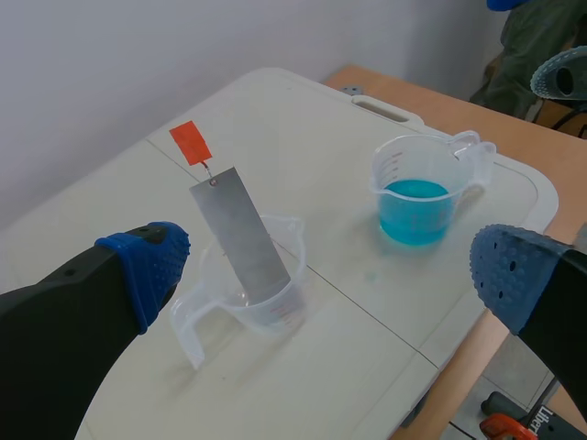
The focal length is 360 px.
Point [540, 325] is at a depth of 0.08m.
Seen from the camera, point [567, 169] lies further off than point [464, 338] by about 0.38m.
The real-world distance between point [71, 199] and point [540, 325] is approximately 0.61m.
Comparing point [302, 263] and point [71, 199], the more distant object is point [71, 199].
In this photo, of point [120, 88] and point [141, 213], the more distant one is point [120, 88].
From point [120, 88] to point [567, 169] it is 0.87m.
